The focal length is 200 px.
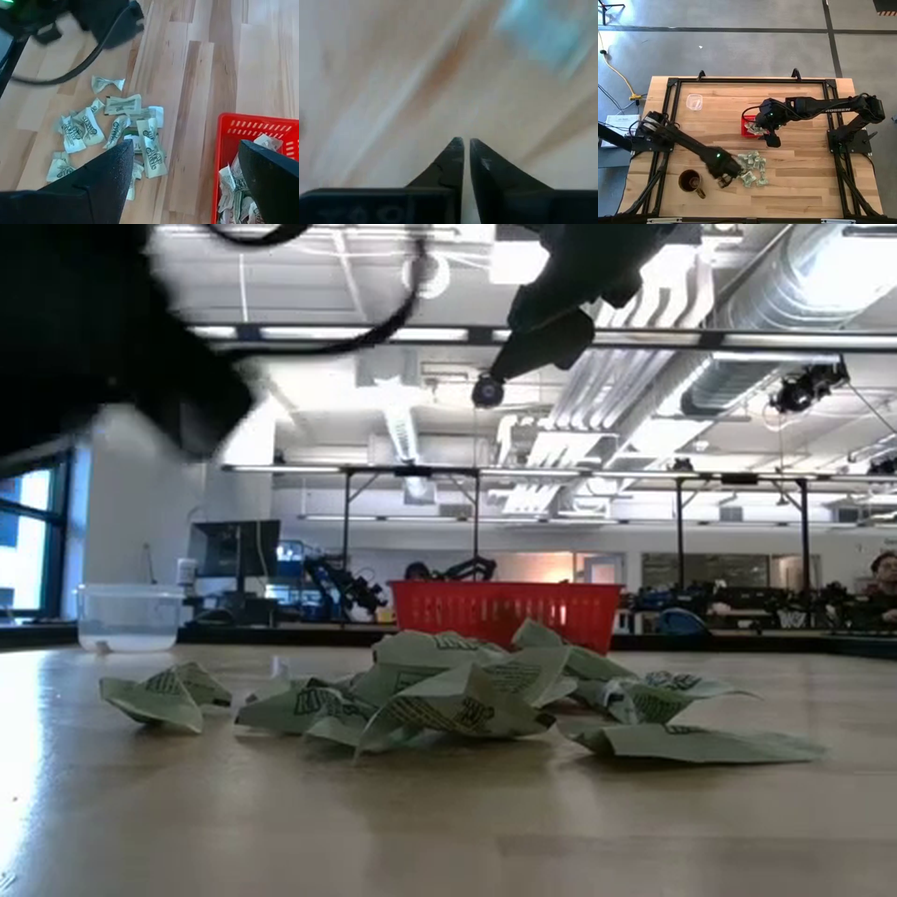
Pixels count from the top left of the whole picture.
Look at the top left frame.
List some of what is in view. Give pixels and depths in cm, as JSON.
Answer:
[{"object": "red basket", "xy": [263, 126], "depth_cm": 24.9}, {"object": "loose packets", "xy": [112, 134], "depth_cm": 31.3}]

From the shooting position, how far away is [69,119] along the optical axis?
1.044 ft

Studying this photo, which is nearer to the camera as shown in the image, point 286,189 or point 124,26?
point 286,189

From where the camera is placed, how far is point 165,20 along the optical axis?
384mm

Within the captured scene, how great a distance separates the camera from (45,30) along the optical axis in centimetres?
23.9

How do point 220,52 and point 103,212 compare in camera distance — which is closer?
point 103,212

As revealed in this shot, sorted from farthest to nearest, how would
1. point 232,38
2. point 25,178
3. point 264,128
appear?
point 232,38
point 25,178
point 264,128

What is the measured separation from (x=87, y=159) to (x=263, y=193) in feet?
0.905

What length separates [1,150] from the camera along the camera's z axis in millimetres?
345

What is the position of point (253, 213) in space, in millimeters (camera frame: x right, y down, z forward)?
(123, 120, 225)

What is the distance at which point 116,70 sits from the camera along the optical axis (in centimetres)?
36.1

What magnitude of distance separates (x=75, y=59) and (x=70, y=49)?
0.092 feet

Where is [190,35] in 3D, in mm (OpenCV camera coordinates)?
(76, -140, 363)

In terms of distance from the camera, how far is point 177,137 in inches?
11.90

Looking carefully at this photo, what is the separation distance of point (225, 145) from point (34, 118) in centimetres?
31.2

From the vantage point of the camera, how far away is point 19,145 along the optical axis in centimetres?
34.3

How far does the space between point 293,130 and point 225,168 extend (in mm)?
105

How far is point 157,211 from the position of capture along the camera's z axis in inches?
10.71
